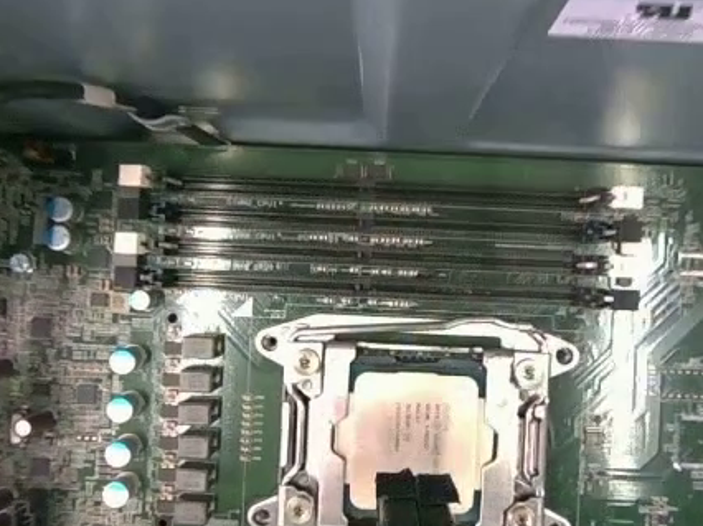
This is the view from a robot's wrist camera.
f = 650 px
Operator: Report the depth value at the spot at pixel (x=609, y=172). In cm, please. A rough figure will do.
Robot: 21 cm
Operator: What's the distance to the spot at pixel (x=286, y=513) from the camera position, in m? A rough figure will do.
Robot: 0.21 m
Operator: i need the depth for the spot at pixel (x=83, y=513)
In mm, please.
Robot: 217 mm
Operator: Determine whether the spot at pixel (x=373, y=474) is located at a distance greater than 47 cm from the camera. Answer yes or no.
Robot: no
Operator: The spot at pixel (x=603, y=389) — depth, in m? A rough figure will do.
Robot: 0.21 m
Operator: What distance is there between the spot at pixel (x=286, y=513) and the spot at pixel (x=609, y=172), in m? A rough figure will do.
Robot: 0.15 m
